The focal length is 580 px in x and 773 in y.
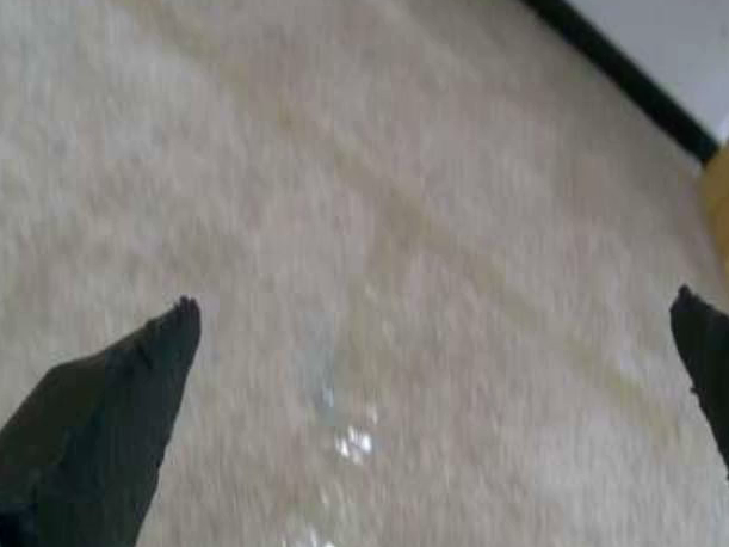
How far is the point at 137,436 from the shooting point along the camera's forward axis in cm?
9.4

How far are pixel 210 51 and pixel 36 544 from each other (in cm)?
55.0

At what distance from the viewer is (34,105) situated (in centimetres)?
43.6

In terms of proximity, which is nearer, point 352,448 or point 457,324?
point 352,448

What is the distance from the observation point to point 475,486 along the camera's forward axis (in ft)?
1.450

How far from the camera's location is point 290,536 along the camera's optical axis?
1.147 feet

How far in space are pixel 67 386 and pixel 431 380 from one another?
41.1cm

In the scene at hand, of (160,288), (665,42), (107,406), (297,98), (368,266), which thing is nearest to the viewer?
(107,406)

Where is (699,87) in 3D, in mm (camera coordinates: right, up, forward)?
(691, 286, 1180)

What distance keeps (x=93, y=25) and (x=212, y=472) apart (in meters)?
0.327

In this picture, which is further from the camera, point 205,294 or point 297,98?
point 297,98

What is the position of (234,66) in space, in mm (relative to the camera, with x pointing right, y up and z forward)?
(-126, 150, 582)

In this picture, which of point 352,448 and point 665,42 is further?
point 665,42

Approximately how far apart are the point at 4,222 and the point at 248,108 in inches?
9.39

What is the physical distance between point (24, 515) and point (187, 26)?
56.7 cm

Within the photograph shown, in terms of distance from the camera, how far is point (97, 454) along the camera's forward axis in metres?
0.082

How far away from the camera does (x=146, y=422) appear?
0.318 ft

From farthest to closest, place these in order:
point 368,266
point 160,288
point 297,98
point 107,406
point 297,98 > point 368,266 > point 160,288 > point 107,406

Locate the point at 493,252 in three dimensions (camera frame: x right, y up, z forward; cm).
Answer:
(14.2, 1.6, 63.6)

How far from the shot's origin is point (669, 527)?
530mm

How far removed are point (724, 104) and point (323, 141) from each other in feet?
3.270

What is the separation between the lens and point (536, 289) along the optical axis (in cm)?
63.7

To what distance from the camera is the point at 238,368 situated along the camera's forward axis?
0.397 metres
